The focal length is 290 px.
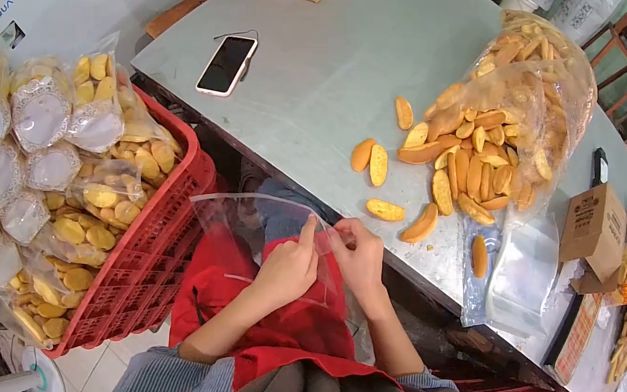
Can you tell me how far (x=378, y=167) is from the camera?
52.8 cm

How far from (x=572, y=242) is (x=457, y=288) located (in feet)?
1.257

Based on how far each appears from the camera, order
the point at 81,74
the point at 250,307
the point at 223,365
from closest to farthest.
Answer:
the point at 223,365 < the point at 250,307 < the point at 81,74

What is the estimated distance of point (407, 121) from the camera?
566 mm

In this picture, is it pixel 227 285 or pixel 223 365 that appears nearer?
pixel 223 365

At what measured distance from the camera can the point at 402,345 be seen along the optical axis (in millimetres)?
372

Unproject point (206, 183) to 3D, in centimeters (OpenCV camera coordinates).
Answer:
(-23.5, -2.8, 60.7)

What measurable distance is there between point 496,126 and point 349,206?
0.405 meters

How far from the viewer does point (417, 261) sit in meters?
0.497

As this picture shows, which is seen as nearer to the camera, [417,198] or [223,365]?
[223,365]

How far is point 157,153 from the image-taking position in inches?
17.79

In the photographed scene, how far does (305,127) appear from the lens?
1.836 feet

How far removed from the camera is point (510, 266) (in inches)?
19.84

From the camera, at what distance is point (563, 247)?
0.528 meters

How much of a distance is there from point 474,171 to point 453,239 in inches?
5.71

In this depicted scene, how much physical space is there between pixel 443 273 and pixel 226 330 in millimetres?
393

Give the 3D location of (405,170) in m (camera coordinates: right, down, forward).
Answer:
(0.176, -0.050, 0.541)

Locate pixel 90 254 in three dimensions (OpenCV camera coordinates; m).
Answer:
(-0.395, 0.101, 0.396)

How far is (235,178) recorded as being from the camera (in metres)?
0.982

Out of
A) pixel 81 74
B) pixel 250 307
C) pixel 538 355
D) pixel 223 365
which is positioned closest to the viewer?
pixel 223 365

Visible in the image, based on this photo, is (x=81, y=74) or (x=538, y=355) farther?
(x=538, y=355)

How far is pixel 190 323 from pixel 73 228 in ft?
0.936

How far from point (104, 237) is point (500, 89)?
2.935 feet
